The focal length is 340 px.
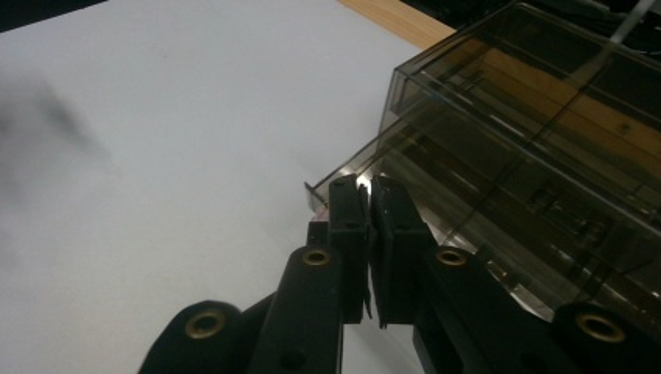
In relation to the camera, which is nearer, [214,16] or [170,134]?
[170,134]

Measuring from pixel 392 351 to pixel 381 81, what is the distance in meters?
0.253

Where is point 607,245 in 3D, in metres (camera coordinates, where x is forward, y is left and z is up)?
(0.161, -0.133, -0.028)

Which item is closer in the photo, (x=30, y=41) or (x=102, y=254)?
(x=102, y=254)

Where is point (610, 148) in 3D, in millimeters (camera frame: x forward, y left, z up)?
(243, -202, 27)

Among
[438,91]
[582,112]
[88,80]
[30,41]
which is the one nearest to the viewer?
[438,91]

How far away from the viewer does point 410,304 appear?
7.9 cm

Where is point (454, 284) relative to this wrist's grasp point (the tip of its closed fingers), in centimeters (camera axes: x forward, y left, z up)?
(-5.0, -1.4, -1.2)

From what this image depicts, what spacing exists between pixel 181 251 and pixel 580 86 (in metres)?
0.307

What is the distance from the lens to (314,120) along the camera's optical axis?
1.032 feet

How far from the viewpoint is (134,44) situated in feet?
1.212

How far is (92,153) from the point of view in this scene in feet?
0.929

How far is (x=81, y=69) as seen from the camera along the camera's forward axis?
1.122 feet

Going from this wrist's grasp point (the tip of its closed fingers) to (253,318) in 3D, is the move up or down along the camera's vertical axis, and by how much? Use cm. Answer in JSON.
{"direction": "down", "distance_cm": 1.8}

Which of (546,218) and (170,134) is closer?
(546,218)

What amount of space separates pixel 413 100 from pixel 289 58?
20.9 centimetres

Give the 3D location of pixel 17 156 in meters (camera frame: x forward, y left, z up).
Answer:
(0.278, 0.257, 0.025)

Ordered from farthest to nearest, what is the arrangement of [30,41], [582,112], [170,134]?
[30,41]
[170,134]
[582,112]

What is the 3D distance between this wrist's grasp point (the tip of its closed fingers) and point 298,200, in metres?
0.157

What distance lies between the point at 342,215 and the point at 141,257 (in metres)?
0.205

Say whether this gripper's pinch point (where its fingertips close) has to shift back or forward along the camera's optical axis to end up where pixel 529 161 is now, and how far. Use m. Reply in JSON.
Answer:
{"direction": "forward", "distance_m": 0.056}

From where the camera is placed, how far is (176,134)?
0.298m

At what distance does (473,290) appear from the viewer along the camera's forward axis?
61 mm

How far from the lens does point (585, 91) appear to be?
240 millimetres

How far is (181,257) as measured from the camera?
0.772 feet

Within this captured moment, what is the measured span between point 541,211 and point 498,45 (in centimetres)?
15.6

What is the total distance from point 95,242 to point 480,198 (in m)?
0.263
